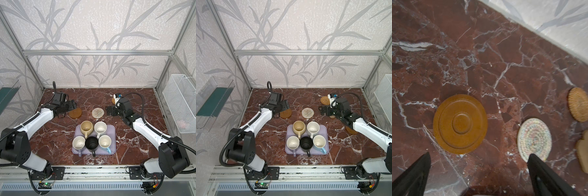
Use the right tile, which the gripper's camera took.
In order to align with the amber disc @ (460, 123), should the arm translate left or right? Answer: Left.
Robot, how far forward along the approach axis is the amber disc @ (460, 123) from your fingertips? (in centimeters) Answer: About 11.6 centimeters.
